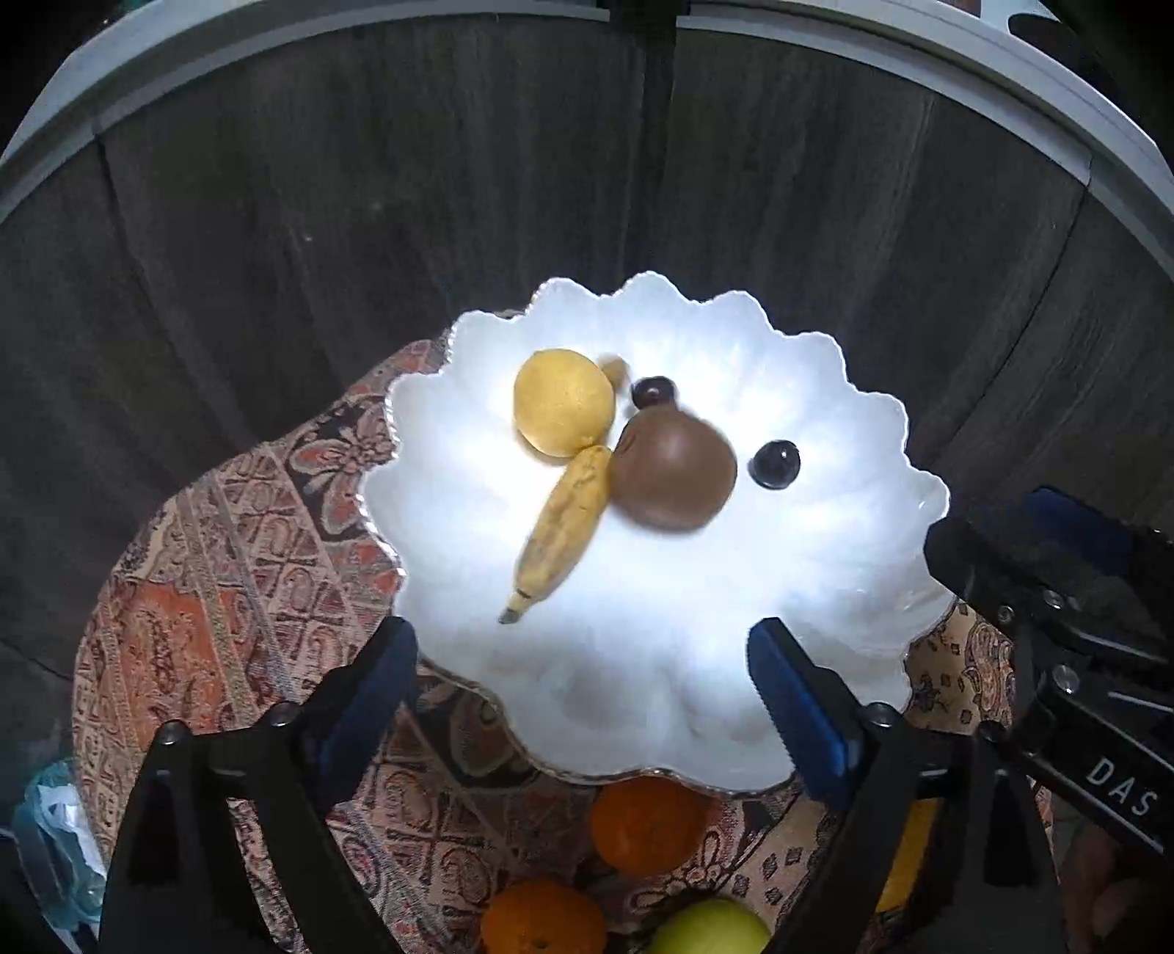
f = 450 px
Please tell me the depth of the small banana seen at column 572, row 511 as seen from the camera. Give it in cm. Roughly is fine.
20 centimeters
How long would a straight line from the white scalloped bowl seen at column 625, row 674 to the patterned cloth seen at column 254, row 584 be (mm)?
208 millimeters
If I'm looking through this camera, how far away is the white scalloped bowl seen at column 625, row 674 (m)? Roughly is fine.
0.19 meters
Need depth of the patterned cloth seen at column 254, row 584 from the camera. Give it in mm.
204 millimeters
